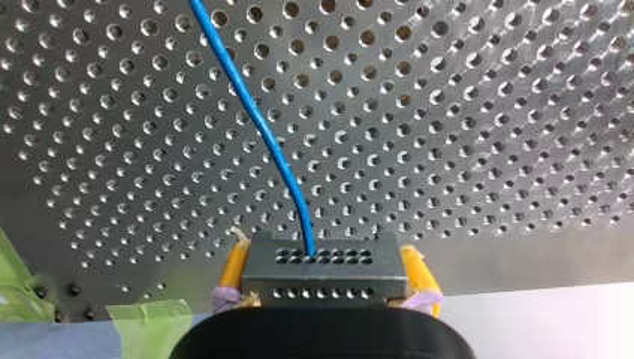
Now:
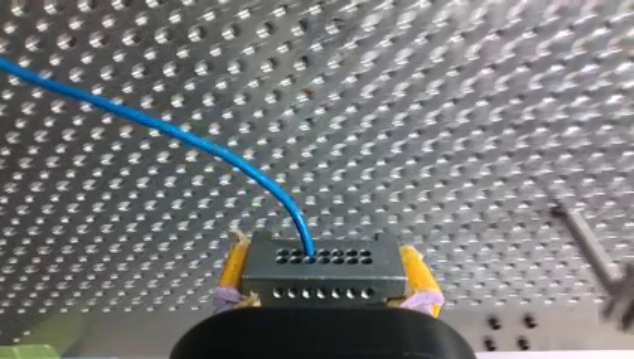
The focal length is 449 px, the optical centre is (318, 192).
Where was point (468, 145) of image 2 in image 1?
out of view
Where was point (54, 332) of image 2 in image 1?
[193, 282]
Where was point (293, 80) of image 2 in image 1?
out of view
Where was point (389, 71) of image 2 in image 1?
out of view
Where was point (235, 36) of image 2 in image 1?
out of view
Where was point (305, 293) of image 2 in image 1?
moved
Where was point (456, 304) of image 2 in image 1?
out of view
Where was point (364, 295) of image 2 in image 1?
moved
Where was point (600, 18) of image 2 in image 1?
out of view
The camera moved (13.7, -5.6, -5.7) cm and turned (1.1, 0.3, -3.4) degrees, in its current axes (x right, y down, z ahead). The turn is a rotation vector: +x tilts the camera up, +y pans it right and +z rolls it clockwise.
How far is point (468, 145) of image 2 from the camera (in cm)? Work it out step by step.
In image 1: out of view, so can't triangulate
Depth ≈ 29.4 cm
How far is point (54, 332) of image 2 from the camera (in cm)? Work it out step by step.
In image 1: (193, 282)
Lens distortion: small
Corrected for the turn = (193, 282) rotated by (-1.1, -0.3, 3.4) degrees = (185, 283)
Parallax in x = 185 − 54 = 131 px
Pixels from centre = 185 − 318 = -133 px
Depth = (focal length × move right − pixels from centre × move ahead) / parallax = (449 × 13.7 − (-133) × (-5.7)) / 131 = (6151.3 − 758.1) / 131 = 5393.2 / 131 = 41.2 cm
